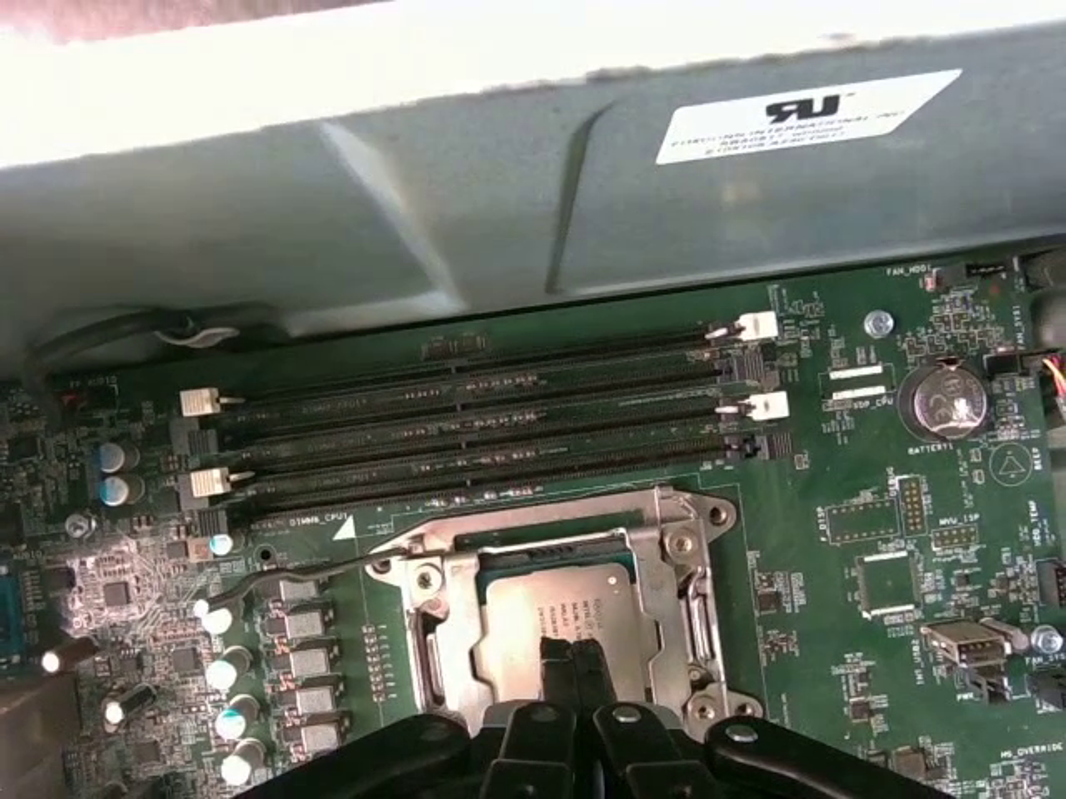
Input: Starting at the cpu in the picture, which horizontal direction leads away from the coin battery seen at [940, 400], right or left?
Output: Left
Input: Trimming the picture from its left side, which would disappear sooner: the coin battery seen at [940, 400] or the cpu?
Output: The cpu
